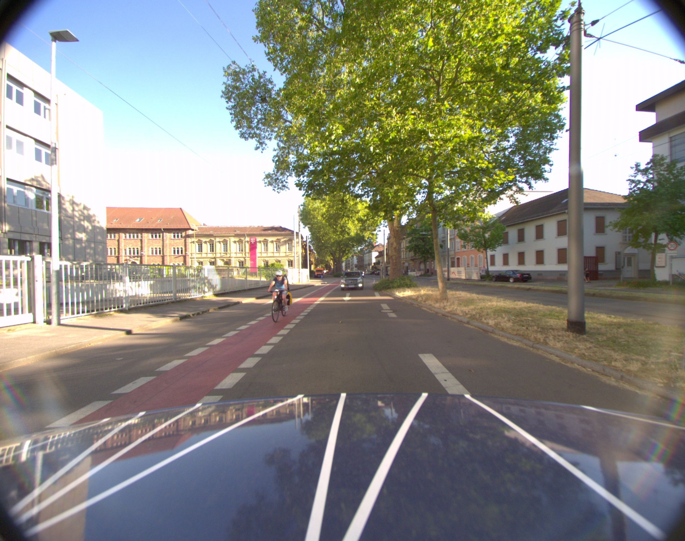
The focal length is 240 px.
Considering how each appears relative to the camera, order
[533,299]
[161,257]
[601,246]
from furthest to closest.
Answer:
[161,257]
[601,246]
[533,299]

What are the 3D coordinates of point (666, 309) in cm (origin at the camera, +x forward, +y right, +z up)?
(943, 1264, -142)

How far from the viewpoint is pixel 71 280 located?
777 centimetres

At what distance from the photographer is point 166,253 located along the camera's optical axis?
52.8 metres

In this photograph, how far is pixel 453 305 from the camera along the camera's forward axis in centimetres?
913

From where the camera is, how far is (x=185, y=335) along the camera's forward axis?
6.98 metres

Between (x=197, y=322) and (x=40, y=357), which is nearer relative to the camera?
(x=40, y=357)

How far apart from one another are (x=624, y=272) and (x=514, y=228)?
473 inches

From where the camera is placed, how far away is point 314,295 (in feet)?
56.5

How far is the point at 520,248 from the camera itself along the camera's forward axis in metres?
33.7

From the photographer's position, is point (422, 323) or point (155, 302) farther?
point (155, 302)

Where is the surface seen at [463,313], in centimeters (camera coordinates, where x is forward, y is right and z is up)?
(768, 381, -129)

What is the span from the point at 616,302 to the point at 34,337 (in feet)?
71.4

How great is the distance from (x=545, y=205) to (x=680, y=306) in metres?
28.5

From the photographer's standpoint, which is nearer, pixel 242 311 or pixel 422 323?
pixel 422 323

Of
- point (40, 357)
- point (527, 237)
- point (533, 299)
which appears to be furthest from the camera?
point (527, 237)

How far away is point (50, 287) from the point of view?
702 cm

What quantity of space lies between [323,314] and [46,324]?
8.37m

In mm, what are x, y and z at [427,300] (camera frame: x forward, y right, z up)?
(10614, 3713, -1204)

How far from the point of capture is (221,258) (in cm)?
5395

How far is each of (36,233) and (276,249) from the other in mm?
35104

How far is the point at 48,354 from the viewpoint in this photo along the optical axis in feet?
17.3

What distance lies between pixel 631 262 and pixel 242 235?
6159 cm
